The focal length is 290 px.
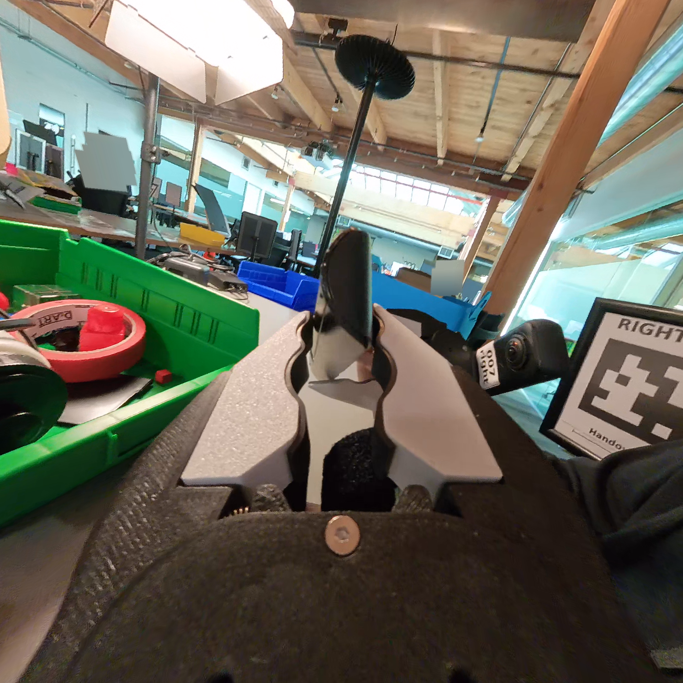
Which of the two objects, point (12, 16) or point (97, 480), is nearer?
point (97, 480)

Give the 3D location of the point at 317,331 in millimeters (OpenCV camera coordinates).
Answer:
(-11, -5, 129)

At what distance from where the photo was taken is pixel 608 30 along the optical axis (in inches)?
50.35

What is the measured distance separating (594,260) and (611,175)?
1224mm

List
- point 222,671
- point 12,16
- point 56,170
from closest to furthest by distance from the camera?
point 222,671 → point 56,170 → point 12,16

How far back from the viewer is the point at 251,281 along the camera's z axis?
91.9 centimetres

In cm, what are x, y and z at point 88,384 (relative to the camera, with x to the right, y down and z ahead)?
(-22.4, 3.8, 25.3)

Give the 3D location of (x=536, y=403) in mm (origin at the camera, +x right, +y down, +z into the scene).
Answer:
(2499, 793, 3663)

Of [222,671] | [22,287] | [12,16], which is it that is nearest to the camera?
[222,671]

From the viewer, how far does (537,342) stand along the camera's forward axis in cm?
19.9

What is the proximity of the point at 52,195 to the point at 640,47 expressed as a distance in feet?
9.976

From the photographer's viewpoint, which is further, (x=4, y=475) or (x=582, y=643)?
(x=4, y=475)

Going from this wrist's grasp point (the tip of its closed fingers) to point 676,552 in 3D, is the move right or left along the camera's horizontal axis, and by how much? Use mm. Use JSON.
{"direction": "right", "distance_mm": 230}

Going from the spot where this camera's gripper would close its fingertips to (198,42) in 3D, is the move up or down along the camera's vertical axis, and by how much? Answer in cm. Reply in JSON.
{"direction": "up", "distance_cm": 56.6}

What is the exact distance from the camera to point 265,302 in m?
0.736

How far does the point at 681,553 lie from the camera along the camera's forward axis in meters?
0.194

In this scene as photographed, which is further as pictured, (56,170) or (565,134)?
(56,170)

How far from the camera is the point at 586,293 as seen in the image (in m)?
3.558

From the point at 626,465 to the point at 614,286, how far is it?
160.32 inches

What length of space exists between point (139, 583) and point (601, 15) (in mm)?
3622

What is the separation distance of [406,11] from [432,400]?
259.7cm

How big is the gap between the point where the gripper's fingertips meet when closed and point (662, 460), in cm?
35.9

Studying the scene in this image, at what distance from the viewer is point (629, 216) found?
317.0cm

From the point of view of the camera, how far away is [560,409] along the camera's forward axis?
2.010 ft

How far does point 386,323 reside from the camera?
0.116 metres

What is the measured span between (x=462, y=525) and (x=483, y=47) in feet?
14.505

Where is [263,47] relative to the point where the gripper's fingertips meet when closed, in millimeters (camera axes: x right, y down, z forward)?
(-144, -522, 373)
